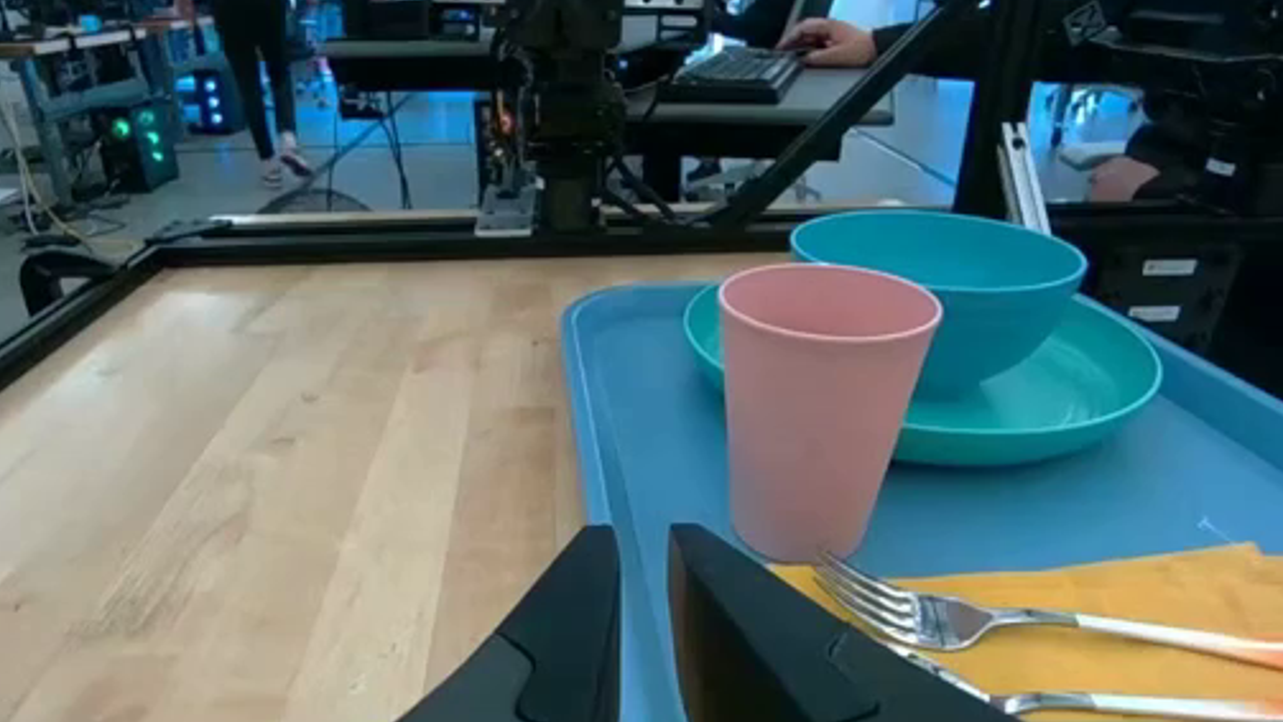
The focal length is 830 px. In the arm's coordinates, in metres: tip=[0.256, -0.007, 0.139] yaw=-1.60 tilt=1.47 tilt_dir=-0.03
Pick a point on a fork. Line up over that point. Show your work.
Fork: pixel (939, 623)
Where the gripper would land: below the picture
Gap right in the picture ≈ 0.131 m
Gap up in the picture ≈ 0.152 m
Picture right, in the arm's axes = (cos(yaw), sin(yaw)) = (cos(-1.60), sin(-1.60)) = (-0.029, -1.000)
Picture up, in the arm's axes = (-sin(yaw), cos(yaw)) = (1.000, -0.029)
Move = gap right * picture right + gap up * picture up = 0.131 * (-0.029, -1.000) + 0.152 * (1.000, -0.029) = (0.148, -0.135) m
Target = tip + move = (0.256, -0.007) + (0.148, -0.135) = (0.404, -0.142) m
Length of the move = sqrt(0.148^2 + (-0.135)^2) = 0.200 m
Lined up to begin with (within 0.02 m)? 0.200 >= 0.02, so no
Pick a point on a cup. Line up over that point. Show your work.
Cup: pixel (802, 440)
Where the gripper would land: below the picture
Gap right in the picture ≈ 0.083 m
Gap up in the picture ≈ 0.192 m
Picture right, in the arm's axes = (cos(yaw), sin(yaw)) = (cos(-1.60), sin(-1.60)) = (-0.029, -1.000)
Picture up, in the arm's axes = (-sin(yaw), cos(yaw)) = (1.000, -0.029)
Move = gap right * picture right + gap up * picture up = 0.083 * (-0.029, -1.000) + 0.192 * (1.000, -0.029) = (0.190, -0.089) m
Target = tip + move = (0.256, -0.007) + (0.190, -0.089) = (0.446, -0.096) m
Length of the move = sqrt(0.190^2 + (-0.089)^2) = 0.210 m
Lined up to begin with (within 0.02 m)? 0.210 >= 0.02, so no
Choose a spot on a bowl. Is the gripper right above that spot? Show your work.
Bowl: pixel (1019, 307)
Where the gripper would land: below the picture
Gap right in the picture ≈ 0.220 m
Gap up in the picture ≈ 0.303 m
Picture right, in the arm's axes = (cos(yaw), sin(yaw)) = (cos(-1.60), sin(-1.60)) = (-0.029, -1.000)
Picture up, in the arm's axes = (-sin(yaw), cos(yaw)) = (1.000, -0.029)
Move = gap right * picture right + gap up * picture up = 0.220 * (-0.029, -1.000) + 0.303 * (1.000, -0.029) = (0.297, -0.229) m
Target = tip + move = (0.256, -0.007) + (0.297, -0.229) = (0.553, -0.236) m
Length of the move = sqrt(0.297^2 + (-0.229)^2) = 0.375 m
Lined up (within 0.02 m)? 0.375 >= 0.02, so no
